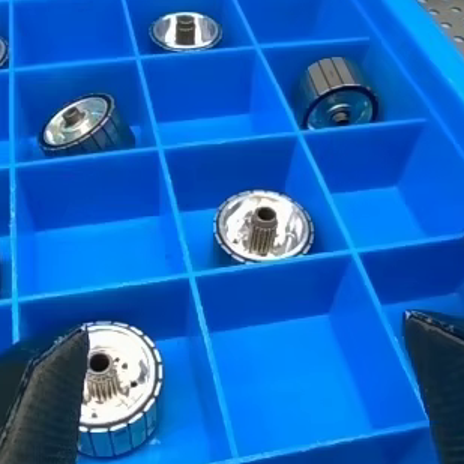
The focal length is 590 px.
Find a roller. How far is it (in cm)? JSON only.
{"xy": [113, 388], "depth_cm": 16.8}
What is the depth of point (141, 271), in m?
0.217
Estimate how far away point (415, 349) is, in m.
0.104
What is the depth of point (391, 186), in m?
0.242
